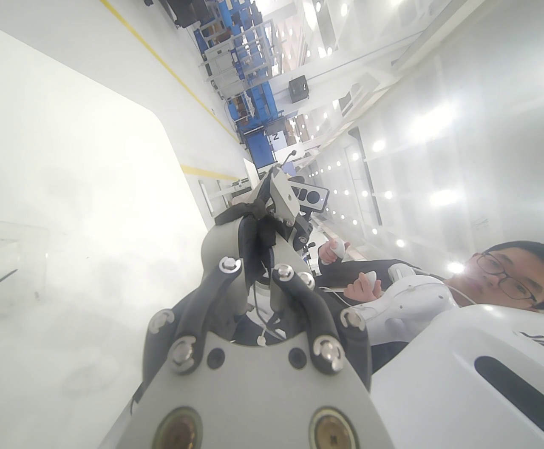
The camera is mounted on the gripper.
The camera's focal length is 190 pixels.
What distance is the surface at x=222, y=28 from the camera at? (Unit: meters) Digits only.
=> 4.32
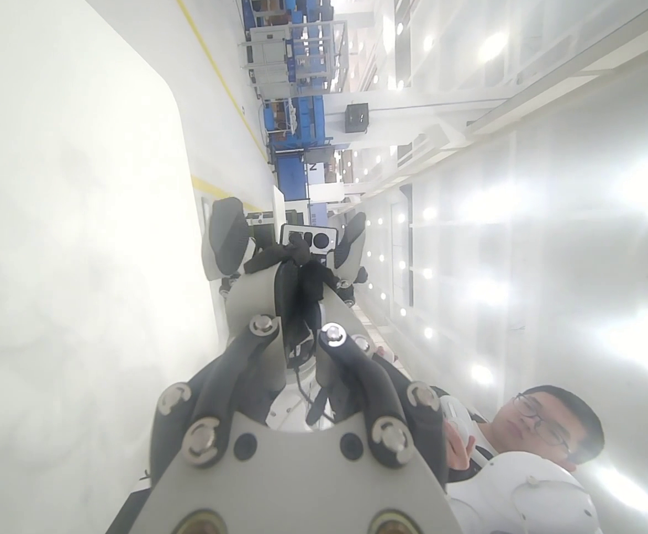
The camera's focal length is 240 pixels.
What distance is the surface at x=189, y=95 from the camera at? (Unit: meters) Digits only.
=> 2.08
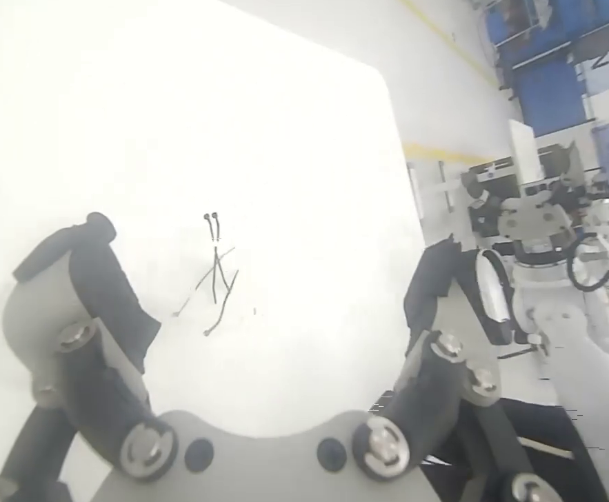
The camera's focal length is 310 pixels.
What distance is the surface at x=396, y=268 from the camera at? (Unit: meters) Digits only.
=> 0.63
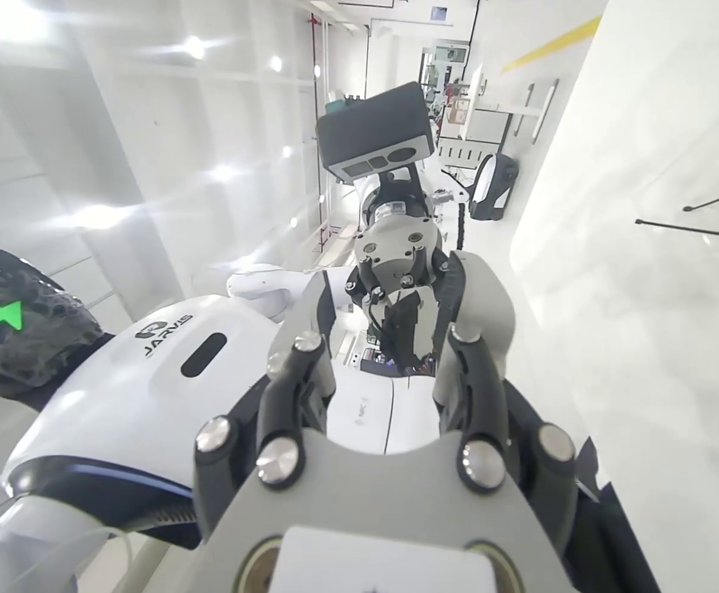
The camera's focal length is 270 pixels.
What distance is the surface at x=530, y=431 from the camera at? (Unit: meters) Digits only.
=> 0.07
